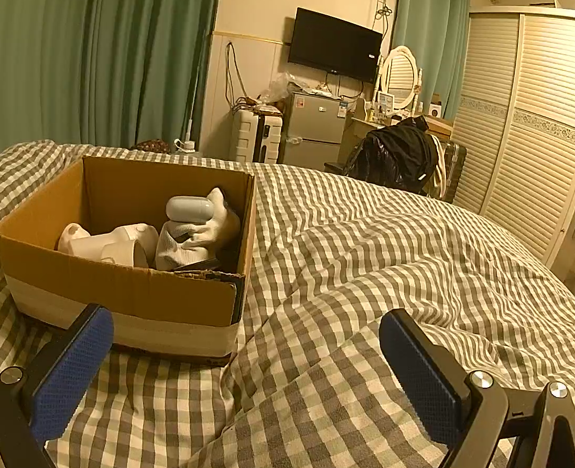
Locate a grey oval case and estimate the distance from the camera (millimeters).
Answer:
(191,208), 306 millimeters

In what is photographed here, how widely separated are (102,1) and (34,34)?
0.949m

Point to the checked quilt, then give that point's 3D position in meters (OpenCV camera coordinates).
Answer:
[405, 283], at (0.130, 0.054, 0.336)

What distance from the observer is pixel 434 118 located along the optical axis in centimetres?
233.4

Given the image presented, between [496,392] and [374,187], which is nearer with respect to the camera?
[496,392]

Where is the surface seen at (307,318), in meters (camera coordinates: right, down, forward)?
(0.019, 0.075, 0.283)

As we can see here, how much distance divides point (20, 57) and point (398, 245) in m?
1.589

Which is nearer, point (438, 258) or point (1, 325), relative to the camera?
point (1, 325)

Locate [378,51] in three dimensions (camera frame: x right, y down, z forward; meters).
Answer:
(0.775, -1.433, 2.231)

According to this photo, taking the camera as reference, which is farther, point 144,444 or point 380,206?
point 380,206

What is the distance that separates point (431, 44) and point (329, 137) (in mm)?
1447

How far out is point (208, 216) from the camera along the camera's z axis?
31.3cm

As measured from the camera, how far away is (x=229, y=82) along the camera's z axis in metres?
2.128

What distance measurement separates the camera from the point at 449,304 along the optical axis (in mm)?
354

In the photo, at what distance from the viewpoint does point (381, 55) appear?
2.267 meters

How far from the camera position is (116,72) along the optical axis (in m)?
1.876

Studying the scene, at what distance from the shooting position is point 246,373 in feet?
0.806

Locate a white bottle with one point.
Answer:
[111, 240]

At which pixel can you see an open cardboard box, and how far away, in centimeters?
(121, 287), 20.7 centimeters

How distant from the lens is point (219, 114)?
221.5cm

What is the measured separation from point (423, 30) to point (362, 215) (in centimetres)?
258.1

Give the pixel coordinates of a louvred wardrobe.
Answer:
[531, 125]
